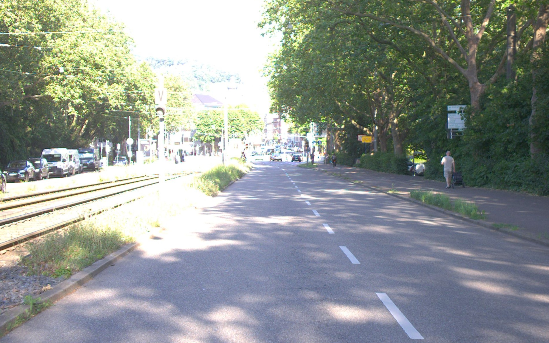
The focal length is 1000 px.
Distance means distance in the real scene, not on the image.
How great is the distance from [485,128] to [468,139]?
8.39 meters

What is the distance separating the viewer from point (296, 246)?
697 inches

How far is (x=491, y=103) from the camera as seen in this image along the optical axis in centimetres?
4728

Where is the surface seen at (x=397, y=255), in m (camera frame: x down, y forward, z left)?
(1.36, 16.38, -2.01)

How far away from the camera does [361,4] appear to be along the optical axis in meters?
45.9

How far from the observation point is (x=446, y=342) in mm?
8536

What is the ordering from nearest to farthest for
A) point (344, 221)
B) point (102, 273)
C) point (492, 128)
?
point (102, 273) → point (344, 221) → point (492, 128)

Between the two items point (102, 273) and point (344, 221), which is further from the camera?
point (344, 221)

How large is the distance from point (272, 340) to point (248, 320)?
42.9 inches

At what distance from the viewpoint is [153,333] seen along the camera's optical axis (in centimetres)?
884

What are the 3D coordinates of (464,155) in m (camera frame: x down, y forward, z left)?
(-0.80, 50.50, -9.55)

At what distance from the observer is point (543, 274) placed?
13.9 meters

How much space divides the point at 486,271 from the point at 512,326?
493 cm

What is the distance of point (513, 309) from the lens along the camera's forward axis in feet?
34.8

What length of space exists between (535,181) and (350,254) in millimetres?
21444

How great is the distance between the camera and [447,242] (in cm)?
1930

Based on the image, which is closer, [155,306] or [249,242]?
[155,306]

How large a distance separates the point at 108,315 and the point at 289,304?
1965 mm

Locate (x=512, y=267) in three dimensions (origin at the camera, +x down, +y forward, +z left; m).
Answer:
(1.41, 14.91, -3.53)

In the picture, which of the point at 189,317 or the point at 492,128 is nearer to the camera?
the point at 189,317

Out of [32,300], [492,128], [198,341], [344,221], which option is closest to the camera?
[198,341]

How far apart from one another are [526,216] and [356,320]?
16238 mm

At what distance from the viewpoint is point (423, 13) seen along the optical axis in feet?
156
